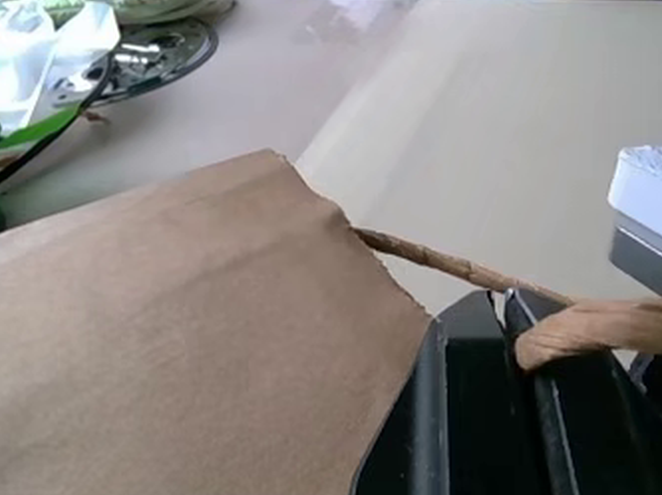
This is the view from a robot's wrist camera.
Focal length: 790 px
Q1. Estimate how far from the lens the point at [70, 54] is. Report lengths in mm. Reply in plain English.
A1. The point at [70, 54] lies at roughly 546 mm from the camera.

Q2. Of the point at [76, 66] and the point at [8, 299], which one is farther from the camera? Reply in plain English.
A2. In this photo, of the point at [8, 299] and the point at [76, 66], the more distant one is the point at [76, 66].

Q3. Compute the depth of the point at [388, 470] in camera coordinates. Report lengths in mm. Reply in plain English.
A3. The point at [388, 470] lies at roughly 65 mm from the camera.

Q4. Which one is more in the foreground, the point at [2, 412] or the point at [352, 167]? Reply in plain English.
A4. Depth-wise, of the point at [2, 412] and the point at [352, 167], the nearer is the point at [2, 412].

Q5. At what distance from the camera does the point at [8, 464] appear? Report lengths in mm. Reply in plain English.
A5. The distance from the camera to the point at [8, 464] is 137 mm.

Q6. how far between the point at [8, 464] and the point at [352, 167]
Report lengths in mm. Reply in plain English.
A6. The segment joining the point at [8, 464] and the point at [352, 167] has a length of 318 mm.

